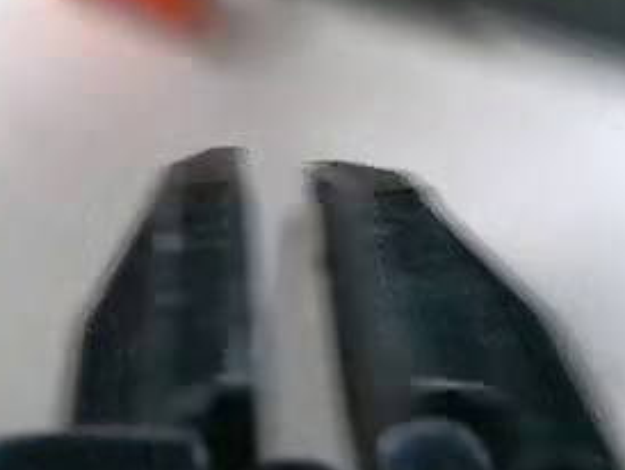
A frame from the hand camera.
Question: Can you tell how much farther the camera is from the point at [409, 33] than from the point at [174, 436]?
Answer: ~71 mm

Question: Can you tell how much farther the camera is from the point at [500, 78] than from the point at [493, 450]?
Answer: ~58 mm

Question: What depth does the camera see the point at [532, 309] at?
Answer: ~79 mm

